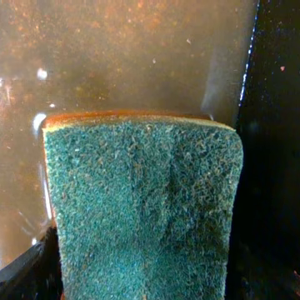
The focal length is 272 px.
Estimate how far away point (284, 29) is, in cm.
9.0
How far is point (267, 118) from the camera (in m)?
0.094
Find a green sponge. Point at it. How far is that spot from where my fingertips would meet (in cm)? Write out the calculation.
Where the fingertips would meet: at (144, 246), depth ≈ 9.5 cm
Green sponge: at (143, 207), depth ≈ 7.6 cm
Forward = object depth − fingertip depth = 7.6 − 9.5 = -1.9 cm
Right of the fingertips ≈ 0.0 cm
Down from the fingertips ≈ -1.8 cm
Straight-line distance = √(forward² + right² + down²) = √((-1.9)² + 0.0² + (-1.8)²) = 2.6 cm
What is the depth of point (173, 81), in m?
0.097
